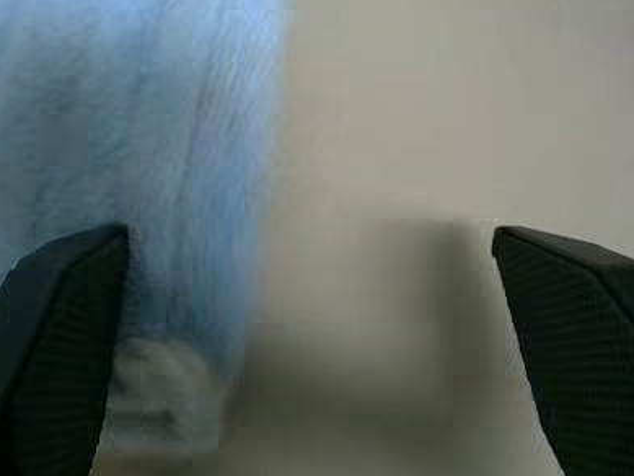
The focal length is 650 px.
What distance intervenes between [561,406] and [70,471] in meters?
0.062

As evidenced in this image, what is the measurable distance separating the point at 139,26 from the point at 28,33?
0.059 feet

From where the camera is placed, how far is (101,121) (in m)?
0.095

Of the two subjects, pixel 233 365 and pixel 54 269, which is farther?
pixel 233 365

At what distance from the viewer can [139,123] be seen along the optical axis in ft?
0.314

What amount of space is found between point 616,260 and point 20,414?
0.071m

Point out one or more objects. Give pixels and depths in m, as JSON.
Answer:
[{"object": "towel", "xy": [33, 46], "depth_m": 0.096}]

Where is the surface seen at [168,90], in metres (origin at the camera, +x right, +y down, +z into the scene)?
(-0.023, -0.023, 0.098)

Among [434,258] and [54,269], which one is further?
[434,258]

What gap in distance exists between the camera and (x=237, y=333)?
0.101 m

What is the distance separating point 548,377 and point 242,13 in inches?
2.92

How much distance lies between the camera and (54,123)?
95mm

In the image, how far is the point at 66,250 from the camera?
78mm

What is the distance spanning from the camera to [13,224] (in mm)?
91

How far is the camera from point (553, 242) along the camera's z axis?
0.094 metres

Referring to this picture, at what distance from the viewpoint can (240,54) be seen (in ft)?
0.348

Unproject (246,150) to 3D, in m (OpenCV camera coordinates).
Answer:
(-0.012, -0.014, 0.104)
